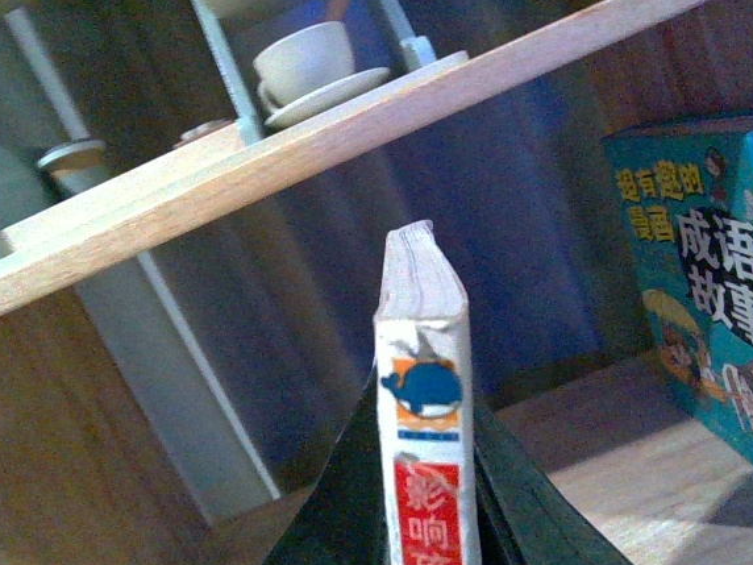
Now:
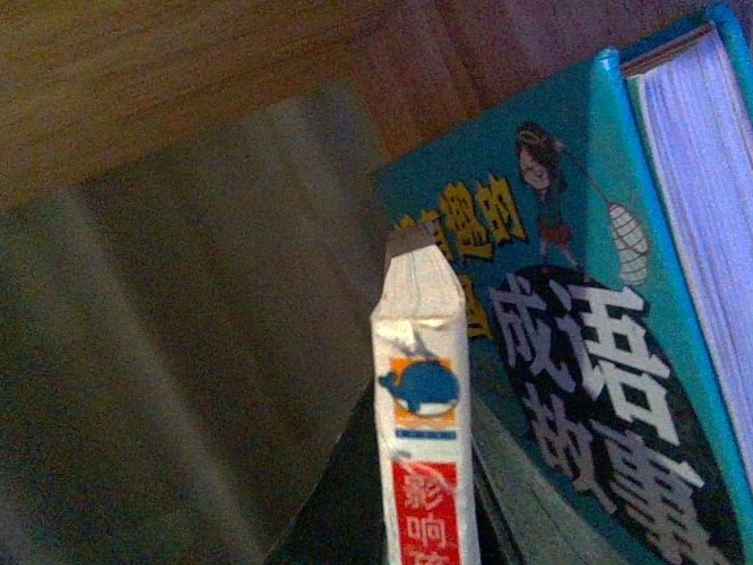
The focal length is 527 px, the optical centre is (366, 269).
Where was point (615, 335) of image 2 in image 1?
[741, 241]
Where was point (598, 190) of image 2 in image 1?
[740, 182]
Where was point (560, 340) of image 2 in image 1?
[714, 243]
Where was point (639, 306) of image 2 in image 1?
[751, 229]
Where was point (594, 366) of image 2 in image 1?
[730, 255]
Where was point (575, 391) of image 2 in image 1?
[719, 268]
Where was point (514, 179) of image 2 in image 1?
[701, 167]
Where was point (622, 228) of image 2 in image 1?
[747, 198]
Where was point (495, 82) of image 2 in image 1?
[696, 95]
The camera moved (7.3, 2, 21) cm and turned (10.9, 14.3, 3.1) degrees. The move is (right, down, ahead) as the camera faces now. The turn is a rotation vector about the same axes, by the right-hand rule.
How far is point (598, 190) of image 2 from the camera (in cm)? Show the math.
In image 1: (740, 182)
Lens distortion: small
Without the rotation = (740, 182) rotated by (-10.9, -14.3, -3.1) degrees = (563, 274)
Parallax in y = 274 - 190 = 84 px
Pixels from centre = 274 - 269 = 5 px
Depth = (focal length * move down - pixels from centre * move ahead) / parallax = (527 * 2 - 5 * 21) / 84 = (1054 - 105) / 84 = 949 / 84 = 11.3 cm
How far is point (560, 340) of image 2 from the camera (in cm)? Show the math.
In image 1: (714, 243)
Lens distortion: small
Without the rotation = (714, 243) rotated by (-10.9, -14.3, -3.1) degrees = (551, 328)
Parallax in y = 328 - 340 = -12 px
Pixels from centre = 328 - 269 = 59 px
Depth = (focal length * move down - pixels from centre * move ahead) / parallax = (527 * 2 - 59 * 21) / (-12) = (1054 - 1239) / (-12) = -185 / (-12) = 15.4 cm
